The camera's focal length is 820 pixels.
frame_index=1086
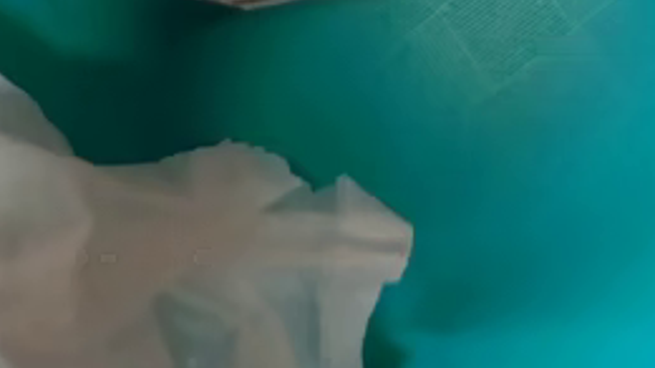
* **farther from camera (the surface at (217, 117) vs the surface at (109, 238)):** the surface at (217, 117)
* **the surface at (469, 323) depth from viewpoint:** 12 centimetres
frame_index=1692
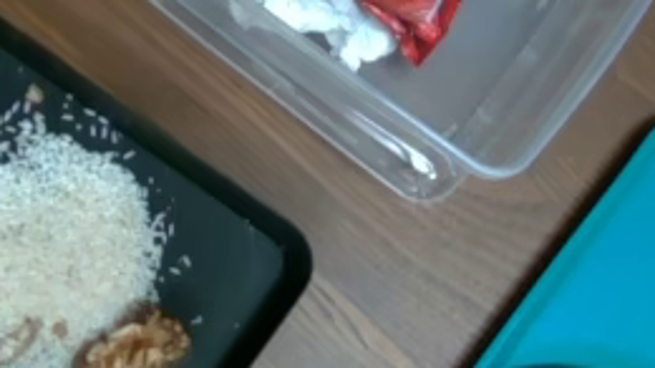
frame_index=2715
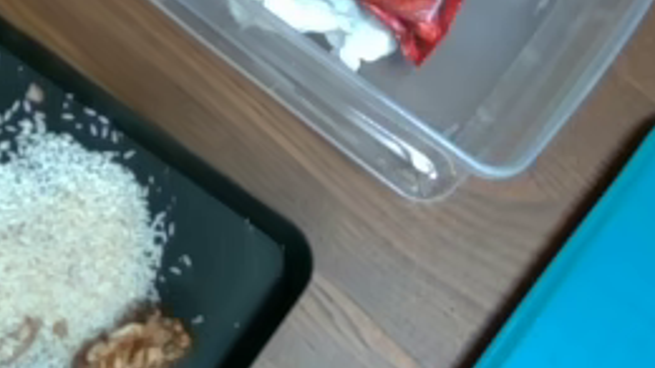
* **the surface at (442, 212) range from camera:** 49 centimetres
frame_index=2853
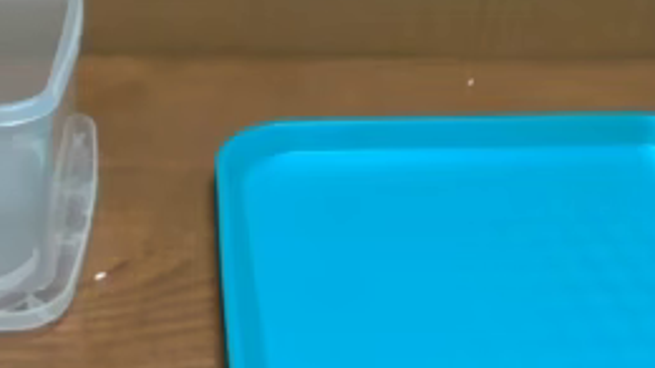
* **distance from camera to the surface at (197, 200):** 44 centimetres
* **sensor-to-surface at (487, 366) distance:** 35 centimetres
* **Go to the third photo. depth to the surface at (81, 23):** 46 centimetres
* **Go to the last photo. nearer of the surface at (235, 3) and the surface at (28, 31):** the surface at (28, 31)
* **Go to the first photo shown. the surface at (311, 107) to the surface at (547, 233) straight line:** 4 centimetres
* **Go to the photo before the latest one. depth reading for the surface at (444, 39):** 50 centimetres
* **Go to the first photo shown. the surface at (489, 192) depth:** 12 centimetres
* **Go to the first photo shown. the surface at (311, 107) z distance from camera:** 11 centimetres
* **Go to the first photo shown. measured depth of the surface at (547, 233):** 12 centimetres
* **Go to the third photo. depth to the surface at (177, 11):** 47 centimetres
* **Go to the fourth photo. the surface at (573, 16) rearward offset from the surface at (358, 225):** 20 centimetres
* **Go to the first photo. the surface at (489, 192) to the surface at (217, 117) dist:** 4 centimetres
